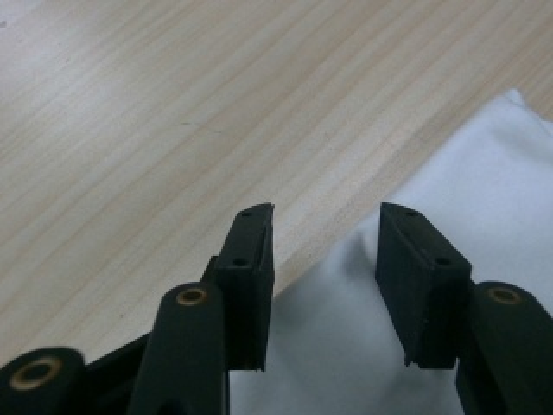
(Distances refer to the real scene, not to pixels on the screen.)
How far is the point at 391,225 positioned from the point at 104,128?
13.1 centimetres

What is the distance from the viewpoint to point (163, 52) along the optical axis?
0.570 ft

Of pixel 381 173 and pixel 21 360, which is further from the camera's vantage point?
pixel 381 173

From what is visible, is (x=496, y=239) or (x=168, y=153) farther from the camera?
(x=168, y=153)

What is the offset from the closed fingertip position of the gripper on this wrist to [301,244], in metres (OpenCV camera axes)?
(-0.007, 0.006, 0.021)

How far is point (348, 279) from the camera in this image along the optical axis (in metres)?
0.114

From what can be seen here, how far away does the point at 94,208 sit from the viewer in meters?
0.152

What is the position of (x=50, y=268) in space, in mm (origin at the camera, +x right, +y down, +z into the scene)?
(-85, 23, 146)

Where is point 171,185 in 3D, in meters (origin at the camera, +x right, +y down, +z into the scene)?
(-0.041, -0.008, 0.150)

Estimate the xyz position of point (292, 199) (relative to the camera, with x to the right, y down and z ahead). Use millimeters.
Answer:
(6, -3, 140)

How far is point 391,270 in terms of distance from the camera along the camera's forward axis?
9.1cm

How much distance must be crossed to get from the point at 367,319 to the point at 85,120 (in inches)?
5.68

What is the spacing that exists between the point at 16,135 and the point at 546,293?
8.20 inches

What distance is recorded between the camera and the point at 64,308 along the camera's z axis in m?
0.140

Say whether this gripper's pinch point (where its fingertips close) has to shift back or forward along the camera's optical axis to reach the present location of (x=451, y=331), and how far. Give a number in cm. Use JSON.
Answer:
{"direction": "back", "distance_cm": 4.1}

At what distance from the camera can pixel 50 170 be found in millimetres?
161

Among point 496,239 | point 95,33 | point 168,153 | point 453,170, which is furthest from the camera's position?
point 95,33

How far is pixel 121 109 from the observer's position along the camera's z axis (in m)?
0.166

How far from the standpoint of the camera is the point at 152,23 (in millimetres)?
181

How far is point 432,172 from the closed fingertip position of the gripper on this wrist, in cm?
5.0

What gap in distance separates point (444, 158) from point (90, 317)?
0.460 feet

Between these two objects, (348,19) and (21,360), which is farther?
(348,19)

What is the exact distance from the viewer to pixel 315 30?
0.165 m

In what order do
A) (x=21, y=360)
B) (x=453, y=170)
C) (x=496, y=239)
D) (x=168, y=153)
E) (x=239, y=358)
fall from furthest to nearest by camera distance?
(x=168, y=153) > (x=453, y=170) > (x=496, y=239) > (x=239, y=358) > (x=21, y=360)

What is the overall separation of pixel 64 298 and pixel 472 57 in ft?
0.603

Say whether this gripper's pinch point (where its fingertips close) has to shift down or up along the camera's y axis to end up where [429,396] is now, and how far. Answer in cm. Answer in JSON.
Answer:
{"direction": "down", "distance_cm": 4.0}

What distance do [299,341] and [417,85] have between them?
108 mm
